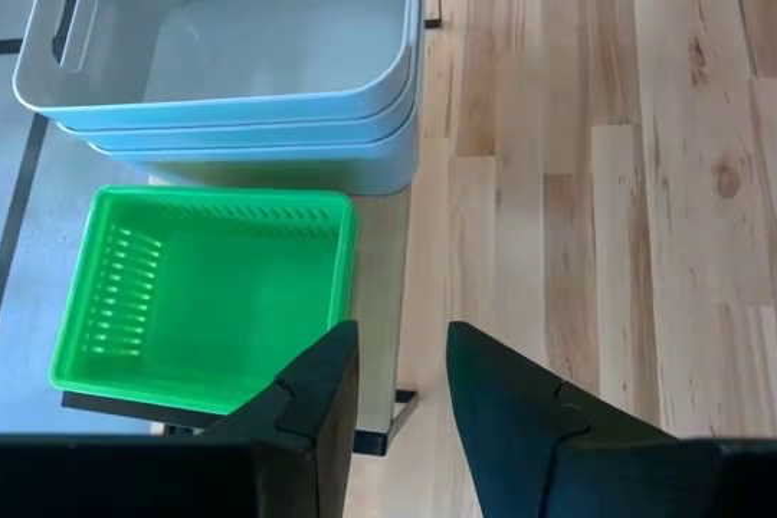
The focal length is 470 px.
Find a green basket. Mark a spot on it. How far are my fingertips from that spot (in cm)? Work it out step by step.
Where the fingertips would meet: at (412, 344), depth ≈ 11.0 cm
Green basket: at (216, 288), depth ≈ 31.0 cm
Ahead = object depth − fingertip depth = 31.0 − 11.0 = 20.0 cm
Right of the fingertips ≈ -11.1 cm
Down from the fingertips ≈ -0.2 cm
Distance = √(ahead² + right² + down²) = √(20.0² + (-11.1)² + (-0.2)²) = 22.9 cm
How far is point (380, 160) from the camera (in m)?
0.250
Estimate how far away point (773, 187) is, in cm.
39.6
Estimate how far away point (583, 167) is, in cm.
43.4
